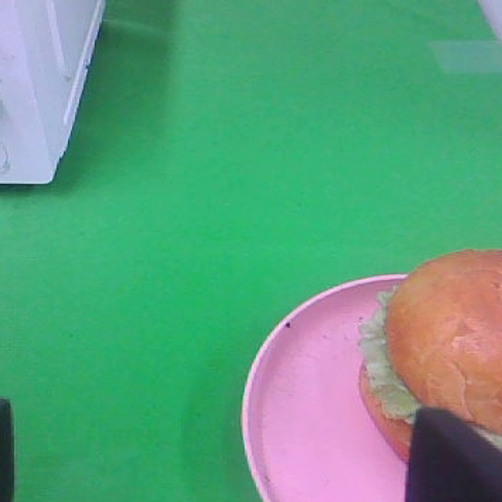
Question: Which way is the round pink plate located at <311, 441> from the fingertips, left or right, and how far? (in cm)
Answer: 5.6 right

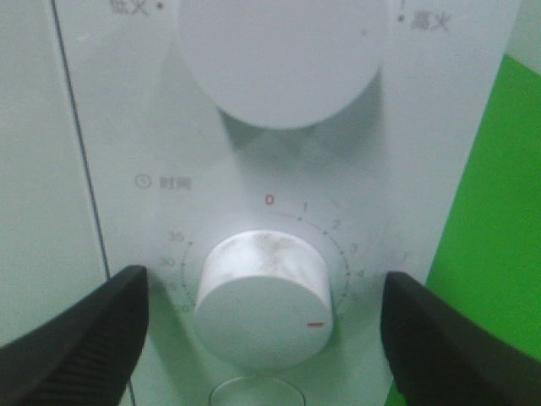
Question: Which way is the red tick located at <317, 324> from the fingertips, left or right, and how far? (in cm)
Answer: 1.2 right

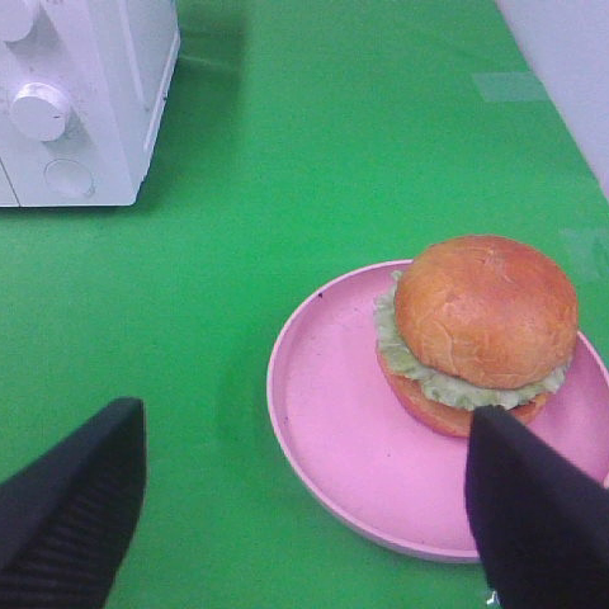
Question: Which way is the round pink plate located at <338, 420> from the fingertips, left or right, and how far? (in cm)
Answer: 2.0 right

